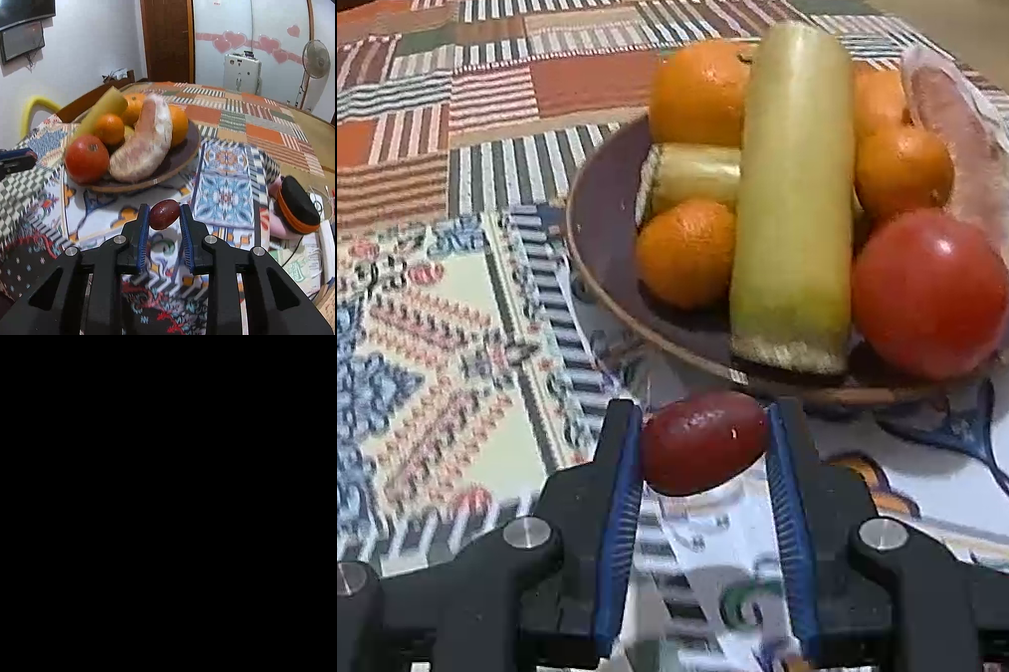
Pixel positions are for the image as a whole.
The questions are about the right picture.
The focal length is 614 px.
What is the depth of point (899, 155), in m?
0.181
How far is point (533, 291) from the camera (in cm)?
23.0
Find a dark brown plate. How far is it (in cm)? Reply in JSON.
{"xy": [609, 179], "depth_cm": 25.3}
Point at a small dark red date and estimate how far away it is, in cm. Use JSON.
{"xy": [706, 443], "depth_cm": 11.0}
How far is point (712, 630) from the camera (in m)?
0.138
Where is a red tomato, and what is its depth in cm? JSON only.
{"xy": [932, 294], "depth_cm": 15.4}
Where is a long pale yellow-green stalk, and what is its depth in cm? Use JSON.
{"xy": [798, 209], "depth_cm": 17.4}
